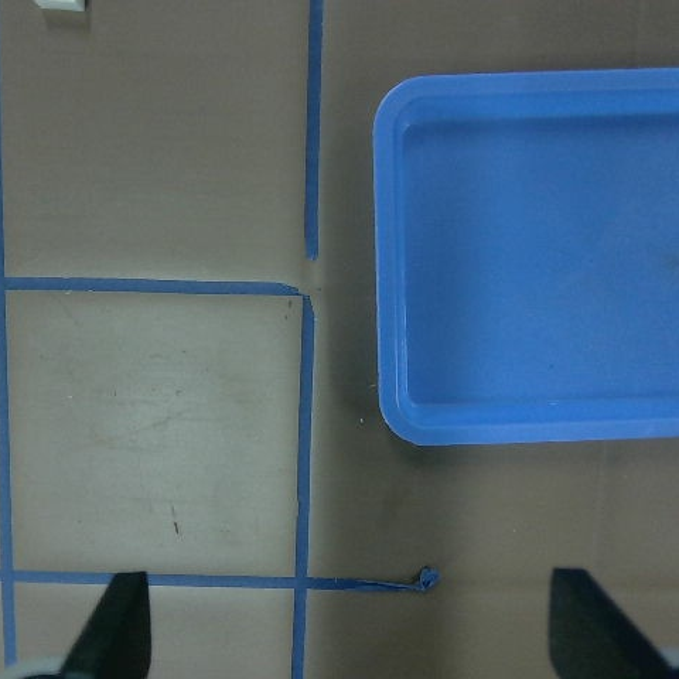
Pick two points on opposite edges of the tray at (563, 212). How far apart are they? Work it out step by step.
True size: about 26.4 cm
Edge pixels: (560, 73), (570, 439)
Size in pixels = sqrt((570 - 560)^2 + (439 - 73)^2) = 366 px
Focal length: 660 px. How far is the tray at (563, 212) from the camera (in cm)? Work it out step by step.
Distance from the camera = focal length * true size / size in pixels = 660 * 26.4 / 366 = 47.6 cm
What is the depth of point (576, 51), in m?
0.49
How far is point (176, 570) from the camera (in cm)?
53.8
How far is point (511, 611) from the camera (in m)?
0.54
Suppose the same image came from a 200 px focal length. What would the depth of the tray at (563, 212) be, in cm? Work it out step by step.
Distance from the camera = focal length * true size / size in pixels = 200 * 26.4 / 366 = 14.4 cm
